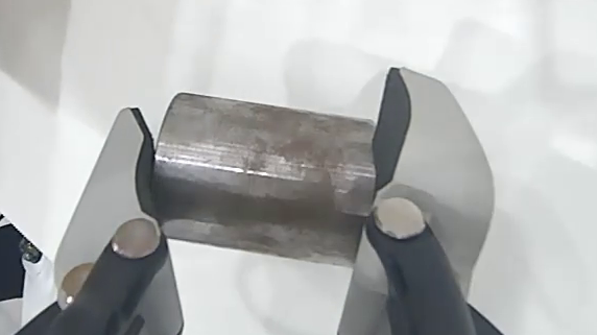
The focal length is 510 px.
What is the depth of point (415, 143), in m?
0.10
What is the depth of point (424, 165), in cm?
9.7
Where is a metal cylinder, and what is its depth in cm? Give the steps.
Pixel: (260, 178)
Opposite edges: (252, 251), (274, 106)
Span in pixels = √((274 - 252)² + (251 - 106)²) = 147 px
Actual span ≈ 3.4 cm
Distance from the camera = focal length × actual span / span in pixels = 510 × 3.4 / 147 = 11.8 cm
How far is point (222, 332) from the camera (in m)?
0.24
